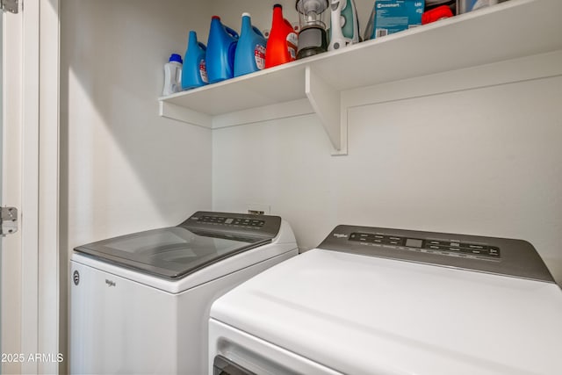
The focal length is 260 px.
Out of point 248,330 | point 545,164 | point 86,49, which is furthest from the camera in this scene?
point 86,49

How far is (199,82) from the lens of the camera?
1.47m

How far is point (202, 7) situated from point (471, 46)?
177cm

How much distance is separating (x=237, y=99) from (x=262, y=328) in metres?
1.33

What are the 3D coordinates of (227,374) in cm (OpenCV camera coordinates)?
(-13, 46, 64)

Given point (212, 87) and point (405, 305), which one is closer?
point (405, 305)

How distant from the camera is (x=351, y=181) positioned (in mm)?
1399

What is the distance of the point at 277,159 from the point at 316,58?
2.33ft

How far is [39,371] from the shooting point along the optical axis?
1120 millimetres

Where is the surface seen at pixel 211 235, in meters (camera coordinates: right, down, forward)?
(-0.38, 0.26, 1.39)

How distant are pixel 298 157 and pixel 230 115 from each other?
0.64m

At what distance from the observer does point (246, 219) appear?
1455 millimetres

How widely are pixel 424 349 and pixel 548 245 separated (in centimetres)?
93

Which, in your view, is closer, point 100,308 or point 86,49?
point 100,308

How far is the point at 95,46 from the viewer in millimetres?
1312

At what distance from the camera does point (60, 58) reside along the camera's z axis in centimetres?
118

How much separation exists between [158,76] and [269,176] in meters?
0.93

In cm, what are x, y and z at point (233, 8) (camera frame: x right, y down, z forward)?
(-34, -128, 185)

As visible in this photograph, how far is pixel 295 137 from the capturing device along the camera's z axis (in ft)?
5.21

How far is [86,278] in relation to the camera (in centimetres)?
109

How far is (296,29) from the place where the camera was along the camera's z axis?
1.53m

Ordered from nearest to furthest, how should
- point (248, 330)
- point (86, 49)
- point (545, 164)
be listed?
point (248, 330) < point (545, 164) < point (86, 49)

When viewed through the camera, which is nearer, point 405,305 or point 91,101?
point 405,305
